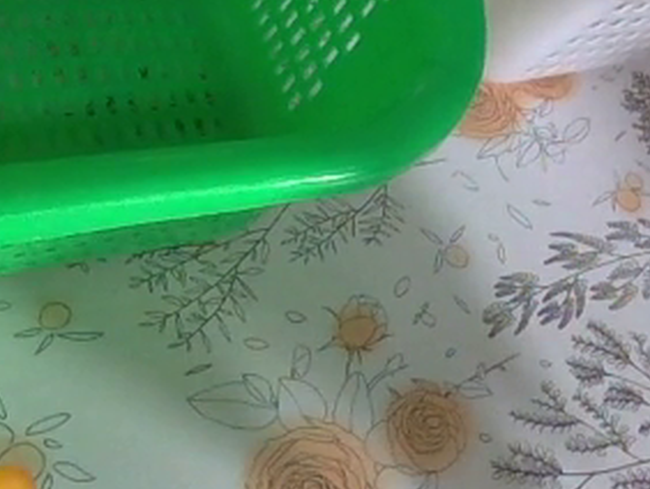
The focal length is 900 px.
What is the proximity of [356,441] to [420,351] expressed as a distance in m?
0.038

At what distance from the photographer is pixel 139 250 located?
0.908ft

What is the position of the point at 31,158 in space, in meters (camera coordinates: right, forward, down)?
(-0.088, 0.288, -0.027)

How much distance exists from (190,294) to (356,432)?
2.58 inches

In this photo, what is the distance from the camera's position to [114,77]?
30.9 cm

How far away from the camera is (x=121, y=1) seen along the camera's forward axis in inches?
12.75

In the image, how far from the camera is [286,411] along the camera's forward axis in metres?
0.275

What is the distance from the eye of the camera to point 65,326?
270mm

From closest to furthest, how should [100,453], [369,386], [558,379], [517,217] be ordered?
[100,453]
[369,386]
[558,379]
[517,217]

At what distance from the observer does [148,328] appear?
27.6cm

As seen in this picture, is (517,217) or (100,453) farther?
(517,217)

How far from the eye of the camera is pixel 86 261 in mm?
280

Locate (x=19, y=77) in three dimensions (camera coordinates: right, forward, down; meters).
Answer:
(-0.095, 0.299, -0.053)

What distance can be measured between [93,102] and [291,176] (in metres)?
0.128

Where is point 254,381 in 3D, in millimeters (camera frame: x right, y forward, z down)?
(-20, 277, 40)

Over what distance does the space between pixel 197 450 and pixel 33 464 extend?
0.135 ft

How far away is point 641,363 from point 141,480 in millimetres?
177

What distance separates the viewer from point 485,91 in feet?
1.190

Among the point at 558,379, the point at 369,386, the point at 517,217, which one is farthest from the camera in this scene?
the point at 517,217

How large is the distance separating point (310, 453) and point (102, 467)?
0.057 m

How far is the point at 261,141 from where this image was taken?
0.201m

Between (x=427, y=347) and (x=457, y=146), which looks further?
(x=457, y=146)

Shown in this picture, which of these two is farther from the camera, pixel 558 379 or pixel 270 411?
pixel 558 379
